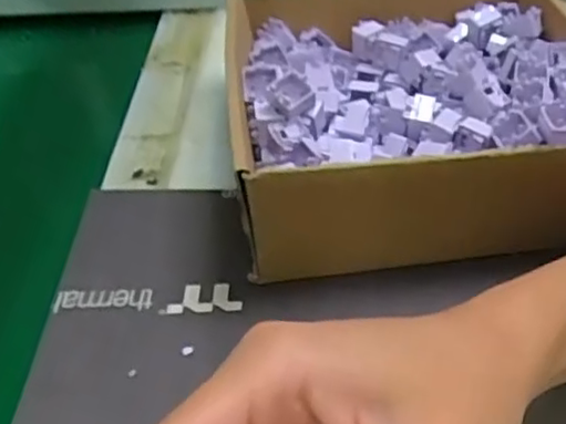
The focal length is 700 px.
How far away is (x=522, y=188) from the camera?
319 millimetres

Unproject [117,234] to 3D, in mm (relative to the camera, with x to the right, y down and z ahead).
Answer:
(-85, 12, 391)

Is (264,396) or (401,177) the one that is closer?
(264,396)

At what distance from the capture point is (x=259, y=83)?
406 mm

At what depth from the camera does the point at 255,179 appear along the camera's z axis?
0.303 metres

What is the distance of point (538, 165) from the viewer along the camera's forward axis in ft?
1.009

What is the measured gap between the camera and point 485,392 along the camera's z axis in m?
0.186

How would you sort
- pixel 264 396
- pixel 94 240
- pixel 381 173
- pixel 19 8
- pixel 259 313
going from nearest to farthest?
pixel 264 396 → pixel 381 173 → pixel 259 313 → pixel 94 240 → pixel 19 8

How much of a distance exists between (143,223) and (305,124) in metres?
0.102

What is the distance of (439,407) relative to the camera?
7.16 inches

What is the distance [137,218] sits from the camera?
15.79 inches

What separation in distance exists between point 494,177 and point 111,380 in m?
0.189

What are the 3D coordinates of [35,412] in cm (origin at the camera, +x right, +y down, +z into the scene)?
(-9.7, 8.1, 30.4)

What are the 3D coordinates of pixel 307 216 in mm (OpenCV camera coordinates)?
(12, 2, 316)

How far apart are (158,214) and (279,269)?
0.307ft

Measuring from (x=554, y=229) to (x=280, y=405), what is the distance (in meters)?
0.220

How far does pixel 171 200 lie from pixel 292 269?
0.099 meters

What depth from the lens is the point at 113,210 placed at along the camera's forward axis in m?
0.403

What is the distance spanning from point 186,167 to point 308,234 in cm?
12.7

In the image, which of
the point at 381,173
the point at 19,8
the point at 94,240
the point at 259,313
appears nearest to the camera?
the point at 381,173

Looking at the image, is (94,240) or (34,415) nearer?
(34,415)

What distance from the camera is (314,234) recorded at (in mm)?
324

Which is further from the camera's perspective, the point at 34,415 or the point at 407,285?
the point at 407,285
